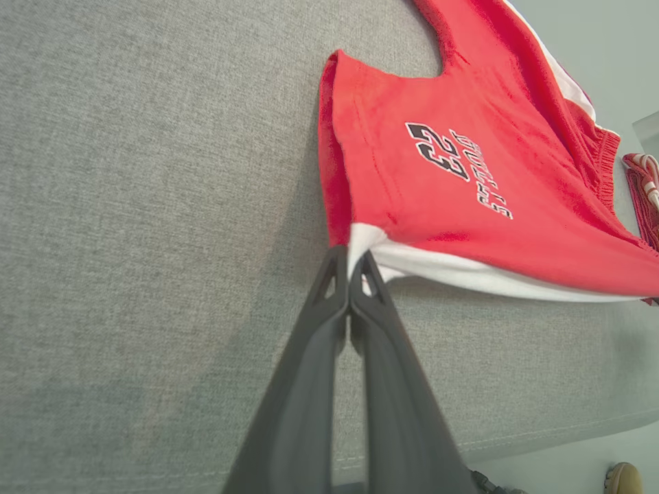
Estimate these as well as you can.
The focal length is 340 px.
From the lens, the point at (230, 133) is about 154 mm away.
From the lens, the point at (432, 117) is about 194 mm away.
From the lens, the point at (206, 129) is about 149 mm away.
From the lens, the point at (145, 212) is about 133 mm away.
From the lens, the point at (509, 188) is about 206 mm away.
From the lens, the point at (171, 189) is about 139 mm away.
